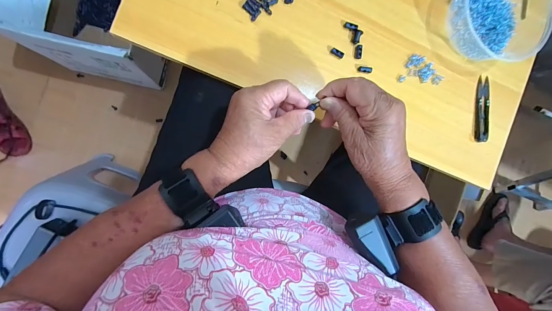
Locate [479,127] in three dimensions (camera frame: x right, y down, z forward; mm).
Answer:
(320, -44, 400)

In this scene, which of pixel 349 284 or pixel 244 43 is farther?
pixel 244 43

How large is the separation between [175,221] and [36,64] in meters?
0.834

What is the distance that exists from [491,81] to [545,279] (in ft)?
1.637

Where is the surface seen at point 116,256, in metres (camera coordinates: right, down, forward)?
(-0.144, 0.090, 0.229)

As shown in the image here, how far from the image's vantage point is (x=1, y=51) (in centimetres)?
70.9

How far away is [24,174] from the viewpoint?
0.718 metres

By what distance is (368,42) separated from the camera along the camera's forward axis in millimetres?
361

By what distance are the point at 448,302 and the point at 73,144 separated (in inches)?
36.30

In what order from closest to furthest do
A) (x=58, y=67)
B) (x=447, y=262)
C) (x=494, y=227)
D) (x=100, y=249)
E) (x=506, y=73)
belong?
(x=100, y=249), (x=447, y=262), (x=506, y=73), (x=58, y=67), (x=494, y=227)

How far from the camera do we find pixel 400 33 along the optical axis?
14.68 inches

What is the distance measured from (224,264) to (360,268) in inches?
4.84

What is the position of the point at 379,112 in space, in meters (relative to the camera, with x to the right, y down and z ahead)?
(0.098, -0.041, 0.240)

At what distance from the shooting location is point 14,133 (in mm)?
704

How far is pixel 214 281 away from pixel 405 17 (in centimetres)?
41.8

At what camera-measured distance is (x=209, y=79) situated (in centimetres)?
33.9

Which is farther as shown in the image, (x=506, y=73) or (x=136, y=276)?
(x=506, y=73)

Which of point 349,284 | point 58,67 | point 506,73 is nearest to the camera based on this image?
point 349,284

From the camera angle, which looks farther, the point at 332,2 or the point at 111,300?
the point at 332,2

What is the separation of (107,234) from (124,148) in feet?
2.126

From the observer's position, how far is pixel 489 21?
1.259ft

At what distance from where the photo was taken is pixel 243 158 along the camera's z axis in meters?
0.260

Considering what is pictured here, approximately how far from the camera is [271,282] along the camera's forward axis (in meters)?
0.195
